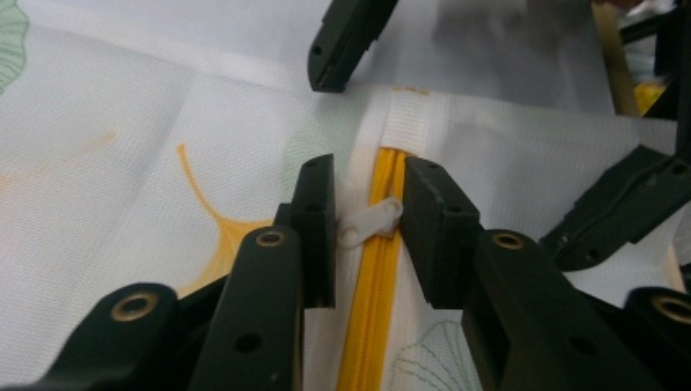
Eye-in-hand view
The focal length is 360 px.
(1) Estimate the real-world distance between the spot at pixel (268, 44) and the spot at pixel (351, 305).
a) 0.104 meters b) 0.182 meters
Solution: a
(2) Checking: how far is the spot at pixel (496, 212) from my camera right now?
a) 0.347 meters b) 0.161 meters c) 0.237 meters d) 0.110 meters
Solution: d
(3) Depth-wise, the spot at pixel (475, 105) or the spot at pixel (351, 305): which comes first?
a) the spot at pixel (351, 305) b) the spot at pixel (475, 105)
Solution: a
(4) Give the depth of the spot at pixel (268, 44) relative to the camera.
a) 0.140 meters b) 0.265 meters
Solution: a
